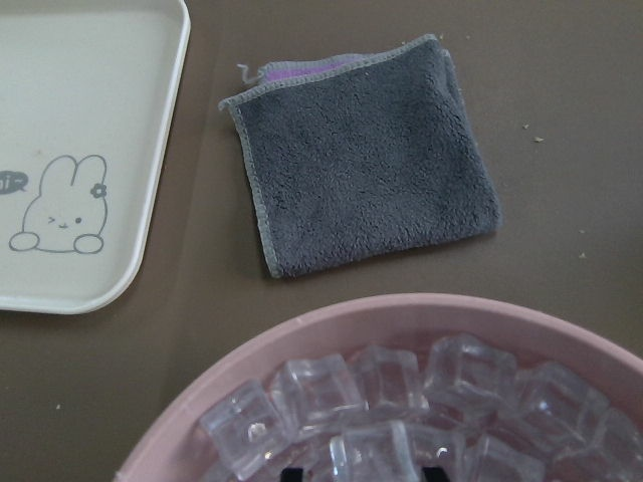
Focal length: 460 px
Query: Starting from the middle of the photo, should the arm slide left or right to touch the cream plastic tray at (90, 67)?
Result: Left
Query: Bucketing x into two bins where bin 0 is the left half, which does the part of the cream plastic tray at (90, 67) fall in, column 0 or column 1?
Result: Column 0
